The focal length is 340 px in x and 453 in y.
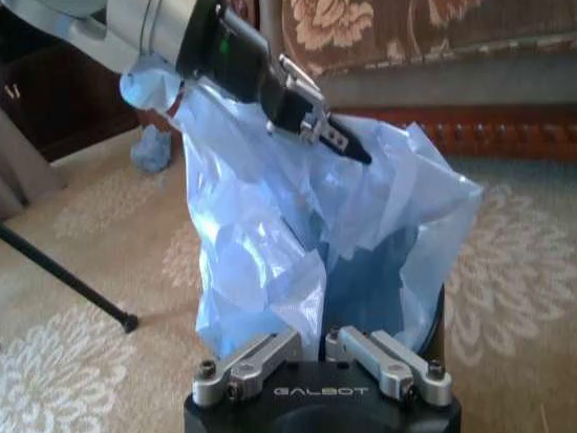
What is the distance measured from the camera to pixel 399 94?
769mm

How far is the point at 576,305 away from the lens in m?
0.52

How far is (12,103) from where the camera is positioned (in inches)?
70.81

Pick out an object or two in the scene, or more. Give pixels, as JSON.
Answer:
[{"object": "bin", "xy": [393, 278]}]

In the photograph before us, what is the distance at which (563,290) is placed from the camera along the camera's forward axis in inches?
21.34

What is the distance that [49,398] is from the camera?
663 millimetres

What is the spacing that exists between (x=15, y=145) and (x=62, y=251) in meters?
0.62

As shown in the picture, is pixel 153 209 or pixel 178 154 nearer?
pixel 153 209

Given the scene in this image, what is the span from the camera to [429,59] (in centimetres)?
63.6

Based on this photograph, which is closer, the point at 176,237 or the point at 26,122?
the point at 176,237

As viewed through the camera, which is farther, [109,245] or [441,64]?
[109,245]

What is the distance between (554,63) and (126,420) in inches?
34.65

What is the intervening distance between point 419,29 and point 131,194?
1.08 meters

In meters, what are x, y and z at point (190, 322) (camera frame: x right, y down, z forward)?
(-0.208, 0.168, 0.726)

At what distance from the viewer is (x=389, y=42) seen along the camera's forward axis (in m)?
0.65

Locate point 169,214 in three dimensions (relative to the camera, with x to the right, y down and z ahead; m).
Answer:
(-0.383, -0.006, 1.101)

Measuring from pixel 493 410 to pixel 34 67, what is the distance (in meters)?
2.30

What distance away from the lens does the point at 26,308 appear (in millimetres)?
922
